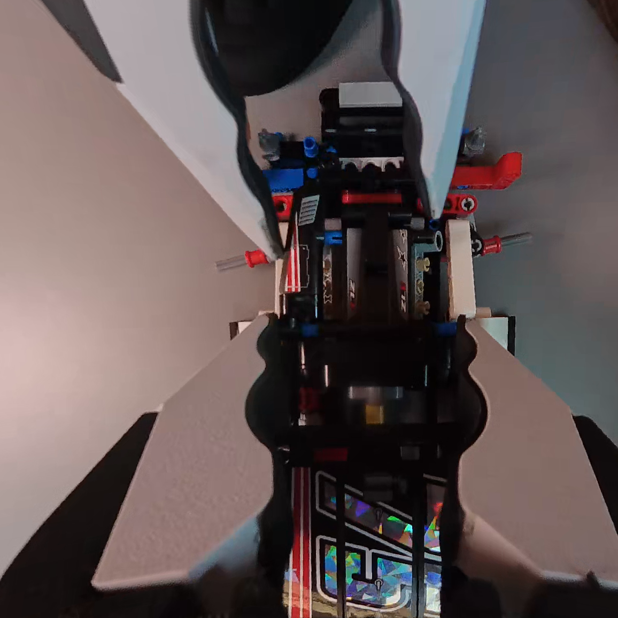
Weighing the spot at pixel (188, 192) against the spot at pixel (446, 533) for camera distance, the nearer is the spot at pixel (446, 533).
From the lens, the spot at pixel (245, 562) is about 0.066 meters away.
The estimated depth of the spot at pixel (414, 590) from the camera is 0.122 meters.
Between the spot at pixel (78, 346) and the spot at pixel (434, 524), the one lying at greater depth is the spot at pixel (78, 346).
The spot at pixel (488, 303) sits 0.191 meters from the camera.
